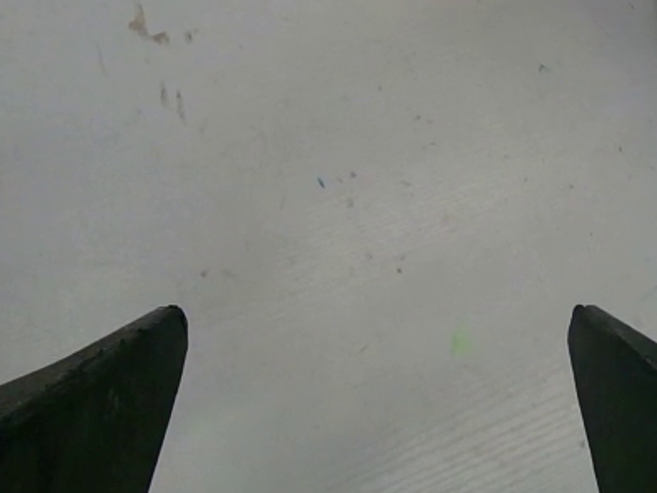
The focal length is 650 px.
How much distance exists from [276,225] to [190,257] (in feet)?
0.152

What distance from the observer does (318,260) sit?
350 millimetres

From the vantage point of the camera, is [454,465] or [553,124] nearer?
[454,465]

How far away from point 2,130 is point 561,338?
1.034 ft

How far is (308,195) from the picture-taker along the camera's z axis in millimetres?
356

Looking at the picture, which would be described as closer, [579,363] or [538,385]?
[579,363]

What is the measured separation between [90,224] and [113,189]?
0.021 meters

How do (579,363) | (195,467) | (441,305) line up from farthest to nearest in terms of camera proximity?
(441,305) → (195,467) → (579,363)

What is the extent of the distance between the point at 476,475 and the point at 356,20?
0.263 m

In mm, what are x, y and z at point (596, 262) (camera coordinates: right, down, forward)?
(158, 10, 368)

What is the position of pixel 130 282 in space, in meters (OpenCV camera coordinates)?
(-0.097, 0.017, 0.339)

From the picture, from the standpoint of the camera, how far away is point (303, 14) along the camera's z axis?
1.230ft

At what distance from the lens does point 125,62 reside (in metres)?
0.358

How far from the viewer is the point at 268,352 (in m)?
0.340

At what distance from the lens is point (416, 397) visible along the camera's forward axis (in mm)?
343

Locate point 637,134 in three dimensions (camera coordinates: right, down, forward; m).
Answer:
(0.196, -0.071, 0.386)

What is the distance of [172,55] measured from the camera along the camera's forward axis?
36.2 cm

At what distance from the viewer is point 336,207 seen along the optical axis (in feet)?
1.171

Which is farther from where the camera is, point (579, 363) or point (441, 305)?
point (441, 305)

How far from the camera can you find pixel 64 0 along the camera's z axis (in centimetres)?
36.1

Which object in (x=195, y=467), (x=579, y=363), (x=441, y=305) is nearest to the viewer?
(x=579, y=363)

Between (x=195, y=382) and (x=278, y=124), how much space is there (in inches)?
5.57

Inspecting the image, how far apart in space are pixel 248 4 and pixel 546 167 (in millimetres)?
199
